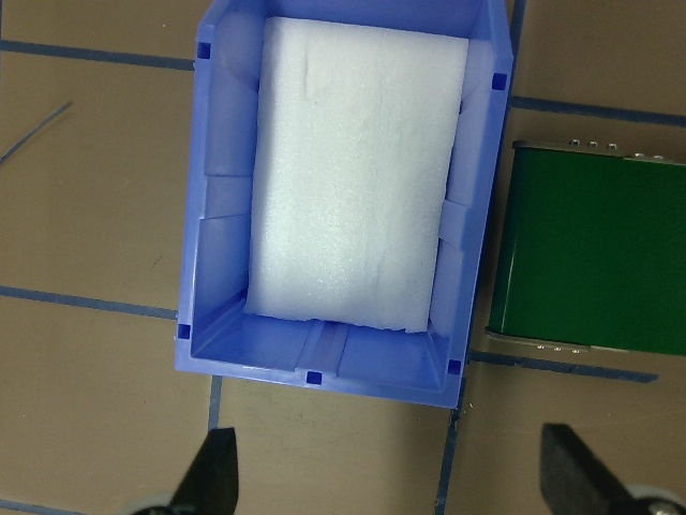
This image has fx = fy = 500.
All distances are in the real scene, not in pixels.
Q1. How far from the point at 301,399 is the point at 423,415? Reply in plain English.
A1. Going straight from the point at 423,415 to the point at 301,399 covers 12.2 centimeters.

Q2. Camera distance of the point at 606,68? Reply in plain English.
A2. The point at 606,68 has a depth from the camera of 43.7 centimeters.

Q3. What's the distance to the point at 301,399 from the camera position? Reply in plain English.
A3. The estimated depth of the point at 301,399 from the camera is 49.7 centimeters.

